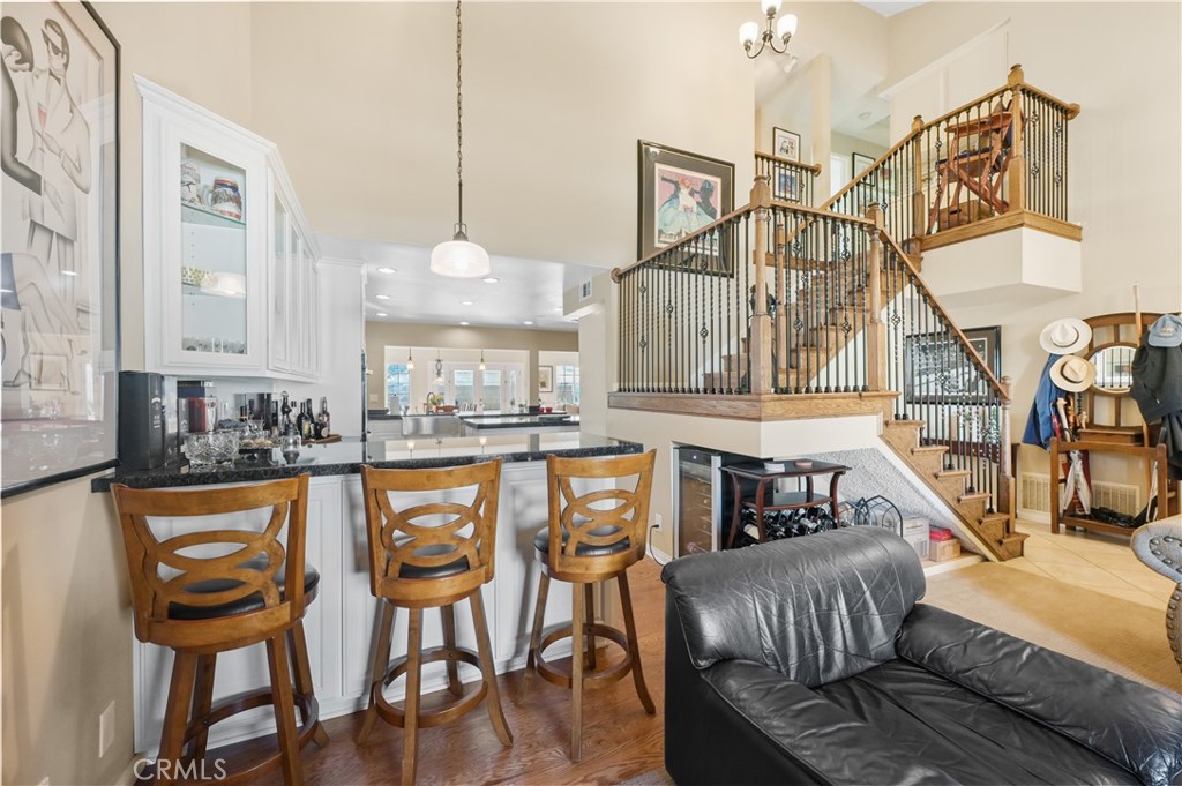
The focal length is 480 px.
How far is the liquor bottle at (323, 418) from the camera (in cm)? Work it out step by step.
Edges: (322, 397), (323, 439)
Actual span ≈ 32.6 cm
Span in pixels = √((323 − 322)² + (439 − 397)²) = 42 px
Distance = focal length × actual span ÷ span in pixels = 480 × 32.6 ÷ 42 = 372.6 cm
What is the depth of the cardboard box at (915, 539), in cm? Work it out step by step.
Edges: (920, 516), (920, 559)
Actual span ≈ 34.1 cm
Span in pixels = 559 − 516 = 43 px
Distance = focal length × actual span ÷ span in pixels = 480 × 34.1 ÷ 43 = 380.7 cm
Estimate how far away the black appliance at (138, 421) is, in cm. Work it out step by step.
Edges: (141, 372), (141, 470)
Actual span ≈ 34.2 cm
Span in pixels = 470 − 372 = 98 px
Distance = focal length × actual span ÷ span in pixels = 480 × 34.2 ÷ 98 = 167.5 cm
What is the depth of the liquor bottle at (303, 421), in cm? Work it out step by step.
Edges: (305, 403), (302, 440)
Actual span ≈ 26.0 cm
Span in pixels = √((305 − 302)² + (440 − 403)²) = 37 px
Distance = focal length × actual span ÷ span in pixels = 480 × 26.0 ÷ 37 = 337.3 cm
